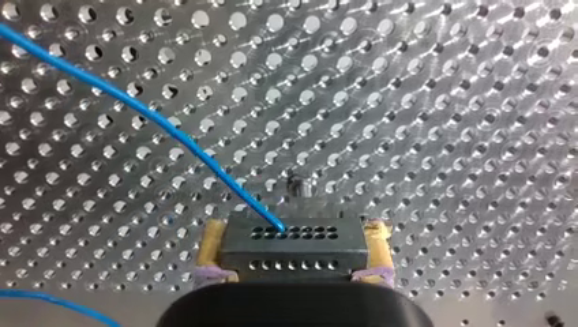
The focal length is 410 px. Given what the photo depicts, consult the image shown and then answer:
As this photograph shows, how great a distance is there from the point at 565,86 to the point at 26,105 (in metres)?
0.315

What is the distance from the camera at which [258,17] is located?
22.0cm

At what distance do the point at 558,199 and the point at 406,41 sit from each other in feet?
0.505

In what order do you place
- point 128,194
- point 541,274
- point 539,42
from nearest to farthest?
point 539,42 → point 128,194 → point 541,274

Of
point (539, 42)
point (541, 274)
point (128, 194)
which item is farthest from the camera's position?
point (541, 274)

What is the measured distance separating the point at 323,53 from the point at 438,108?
7.6 centimetres

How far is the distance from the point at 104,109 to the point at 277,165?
0.355 feet

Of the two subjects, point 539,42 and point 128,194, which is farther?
point 128,194

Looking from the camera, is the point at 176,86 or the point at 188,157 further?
the point at 188,157

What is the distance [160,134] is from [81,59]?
0.191ft

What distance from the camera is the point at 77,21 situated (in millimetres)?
221

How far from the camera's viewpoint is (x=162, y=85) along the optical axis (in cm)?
23.7

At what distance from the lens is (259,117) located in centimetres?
24.7

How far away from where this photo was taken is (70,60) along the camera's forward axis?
0.230 m

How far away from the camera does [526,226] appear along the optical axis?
28.6cm

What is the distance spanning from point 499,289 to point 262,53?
247mm

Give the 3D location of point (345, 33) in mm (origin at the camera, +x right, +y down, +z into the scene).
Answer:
(30, -77, 225)

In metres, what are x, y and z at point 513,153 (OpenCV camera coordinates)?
(0.140, -0.014, 0.260)

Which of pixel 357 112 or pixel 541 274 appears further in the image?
pixel 541 274

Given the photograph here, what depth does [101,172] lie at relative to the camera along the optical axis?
0.263 m

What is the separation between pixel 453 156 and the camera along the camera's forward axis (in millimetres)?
260

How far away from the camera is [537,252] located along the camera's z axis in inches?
11.66

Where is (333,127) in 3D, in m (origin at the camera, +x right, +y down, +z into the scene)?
(0.026, -0.029, 0.251)
